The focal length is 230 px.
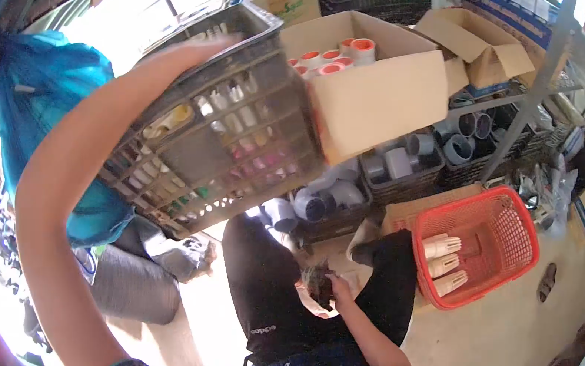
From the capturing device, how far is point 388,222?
836 mm

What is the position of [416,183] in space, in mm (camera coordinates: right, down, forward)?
(523, 9, 870)

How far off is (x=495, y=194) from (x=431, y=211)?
26.9 centimetres

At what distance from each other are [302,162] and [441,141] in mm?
769

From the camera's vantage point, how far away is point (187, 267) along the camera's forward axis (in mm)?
1232

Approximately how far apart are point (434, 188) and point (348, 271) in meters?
0.577

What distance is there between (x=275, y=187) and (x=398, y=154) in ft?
2.154

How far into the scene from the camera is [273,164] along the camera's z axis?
37.6cm

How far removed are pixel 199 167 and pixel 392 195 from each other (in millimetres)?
829

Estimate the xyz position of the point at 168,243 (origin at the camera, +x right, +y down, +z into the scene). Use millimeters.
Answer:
(-770, 379, 1238)

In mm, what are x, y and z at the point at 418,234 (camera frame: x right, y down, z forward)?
(355, 152, 575)

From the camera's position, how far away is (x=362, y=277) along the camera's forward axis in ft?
3.370

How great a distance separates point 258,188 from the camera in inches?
16.11

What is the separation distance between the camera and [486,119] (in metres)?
0.763

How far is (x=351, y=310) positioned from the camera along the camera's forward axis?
506mm

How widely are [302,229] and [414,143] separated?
0.599 m

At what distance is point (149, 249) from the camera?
119.6cm

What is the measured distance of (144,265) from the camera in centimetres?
112.3

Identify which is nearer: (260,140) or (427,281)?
(260,140)
